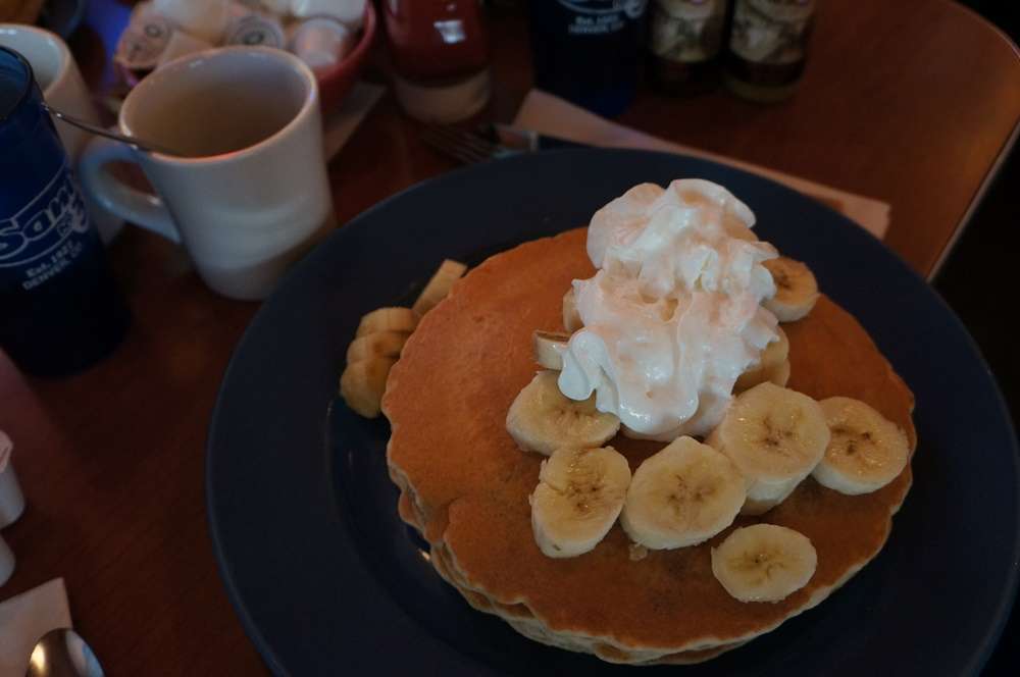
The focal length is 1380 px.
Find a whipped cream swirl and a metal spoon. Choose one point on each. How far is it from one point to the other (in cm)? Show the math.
Whipped cream swirl: at (670, 308), depth ≈ 50.6 cm
Metal spoon: at (111, 134), depth ≈ 53.6 cm
Gap in the image plane ≈ 22.4 cm
Depth gap = 53.6 − 50.6 = 3.0 cm
Distance = √(gap in the image plane² + depth gap²) = √(22.4² + 3.0²) = 22.6 cm
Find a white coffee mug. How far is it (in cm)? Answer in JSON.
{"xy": [223, 163], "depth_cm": 52.7}
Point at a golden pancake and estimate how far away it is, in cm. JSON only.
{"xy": [501, 478], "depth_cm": 50.2}
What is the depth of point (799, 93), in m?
0.672
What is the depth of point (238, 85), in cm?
57.8
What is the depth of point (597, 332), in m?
0.493
